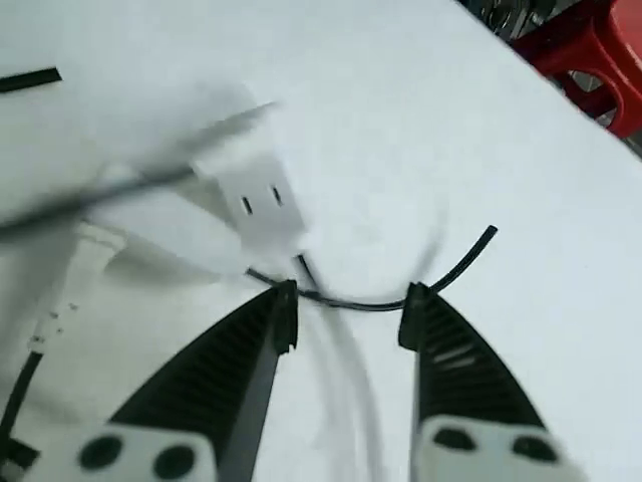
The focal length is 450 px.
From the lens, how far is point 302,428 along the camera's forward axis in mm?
178

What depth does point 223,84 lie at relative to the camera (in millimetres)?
195

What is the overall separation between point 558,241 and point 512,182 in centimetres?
4.3

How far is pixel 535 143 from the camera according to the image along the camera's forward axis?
10.25 inches

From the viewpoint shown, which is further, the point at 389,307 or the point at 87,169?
the point at 389,307

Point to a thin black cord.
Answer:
(120, 187)

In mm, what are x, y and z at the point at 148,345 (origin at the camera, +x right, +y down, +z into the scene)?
(-59, 40, 163)

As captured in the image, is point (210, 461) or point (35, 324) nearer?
point (210, 461)

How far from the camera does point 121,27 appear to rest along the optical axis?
18.4 centimetres

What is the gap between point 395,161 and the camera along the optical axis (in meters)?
0.221

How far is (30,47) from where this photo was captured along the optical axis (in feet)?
0.556

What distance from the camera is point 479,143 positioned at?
244 mm

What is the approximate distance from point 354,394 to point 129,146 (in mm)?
133

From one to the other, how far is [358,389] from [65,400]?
108 mm

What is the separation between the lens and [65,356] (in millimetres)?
153

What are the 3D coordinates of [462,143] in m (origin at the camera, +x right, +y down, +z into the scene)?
(0.077, -0.048, 0.240)

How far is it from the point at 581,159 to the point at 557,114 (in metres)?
0.030

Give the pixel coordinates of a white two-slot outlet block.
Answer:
(255, 207)

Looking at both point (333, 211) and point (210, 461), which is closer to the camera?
point (210, 461)
